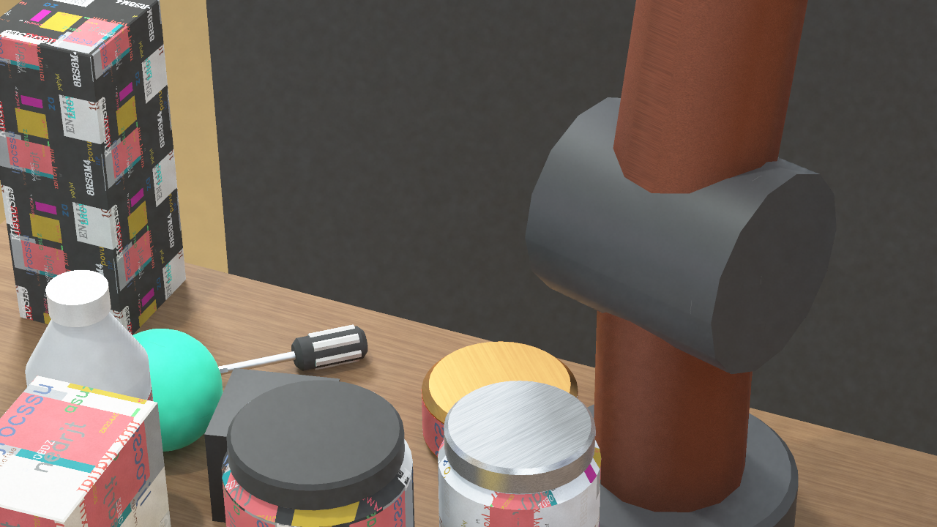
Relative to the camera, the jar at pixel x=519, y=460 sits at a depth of 1.024 metres.
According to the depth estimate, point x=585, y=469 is 1.043 metres from the camera.
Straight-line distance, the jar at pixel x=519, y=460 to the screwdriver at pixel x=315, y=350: 0.278 metres.
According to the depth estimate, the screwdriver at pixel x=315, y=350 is 1.277 metres from the camera.
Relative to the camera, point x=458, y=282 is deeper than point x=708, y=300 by 0.647 metres.
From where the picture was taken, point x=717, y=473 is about 1.121 metres away.
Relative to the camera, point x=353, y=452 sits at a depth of 1.014 metres.
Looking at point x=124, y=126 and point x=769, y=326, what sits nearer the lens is point x=769, y=326.
